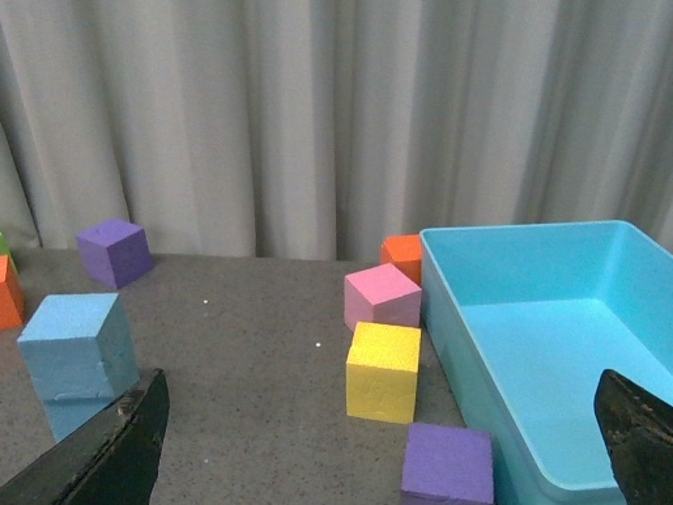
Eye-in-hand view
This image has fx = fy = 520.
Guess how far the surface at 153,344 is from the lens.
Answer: 21.4 inches.
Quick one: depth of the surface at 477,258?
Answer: 22.7 inches.
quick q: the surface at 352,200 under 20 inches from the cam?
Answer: No.
